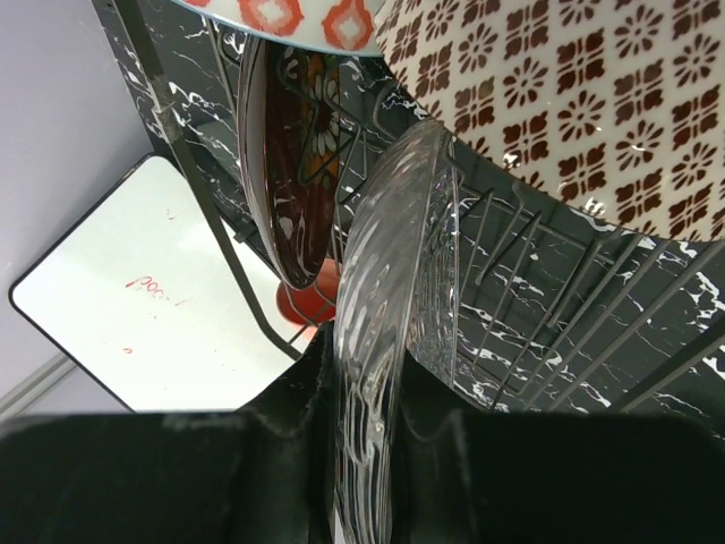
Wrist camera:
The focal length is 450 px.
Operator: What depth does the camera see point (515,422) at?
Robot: 3.3 centimetres
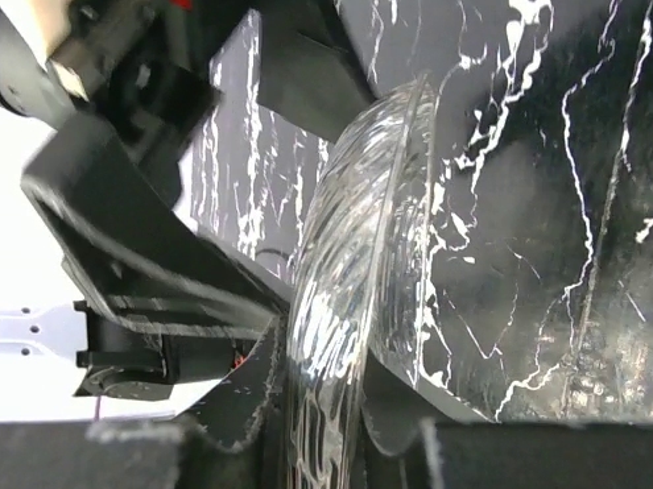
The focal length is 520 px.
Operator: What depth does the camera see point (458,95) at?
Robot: 23.3 centimetres
